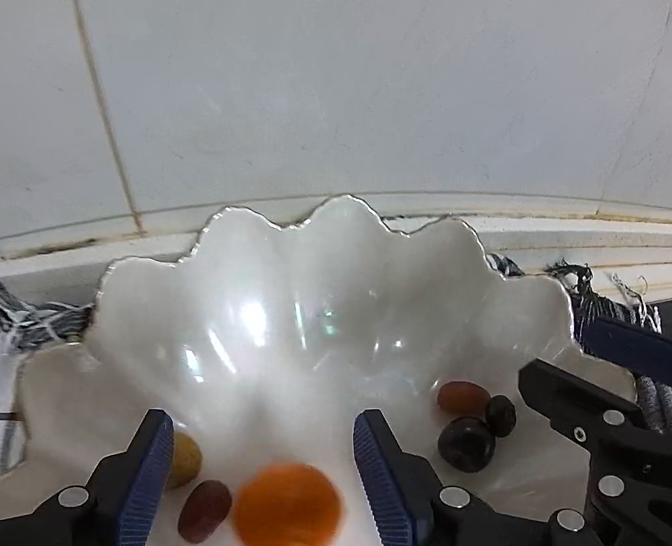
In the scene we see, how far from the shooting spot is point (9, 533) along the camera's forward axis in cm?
4.9

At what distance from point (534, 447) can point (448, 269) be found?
0.352 feet

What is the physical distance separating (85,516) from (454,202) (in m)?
0.26

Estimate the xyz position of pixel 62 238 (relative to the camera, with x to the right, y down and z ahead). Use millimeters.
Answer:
(-164, -25, 211)

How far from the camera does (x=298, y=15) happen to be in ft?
0.51

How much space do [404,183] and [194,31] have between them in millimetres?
144

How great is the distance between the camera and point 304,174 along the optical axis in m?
0.22

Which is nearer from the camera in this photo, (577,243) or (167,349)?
(167,349)

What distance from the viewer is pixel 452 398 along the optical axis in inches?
7.95

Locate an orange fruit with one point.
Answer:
[287,514]

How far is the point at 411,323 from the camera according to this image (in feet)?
0.75

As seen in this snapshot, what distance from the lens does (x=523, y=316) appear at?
0.21 metres

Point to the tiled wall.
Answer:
[335, 58]

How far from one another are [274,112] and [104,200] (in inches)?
4.18

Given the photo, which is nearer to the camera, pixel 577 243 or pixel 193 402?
pixel 193 402

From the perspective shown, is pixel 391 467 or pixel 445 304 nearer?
pixel 391 467

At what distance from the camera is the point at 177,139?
0.617 ft

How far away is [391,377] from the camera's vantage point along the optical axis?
0.717 feet

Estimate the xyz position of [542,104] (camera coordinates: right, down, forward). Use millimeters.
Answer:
(127, -101, 210)

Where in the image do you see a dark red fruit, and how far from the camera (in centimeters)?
(204, 510), 15.0 centimeters

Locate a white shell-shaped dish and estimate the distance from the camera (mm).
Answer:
(268, 274), 212 mm
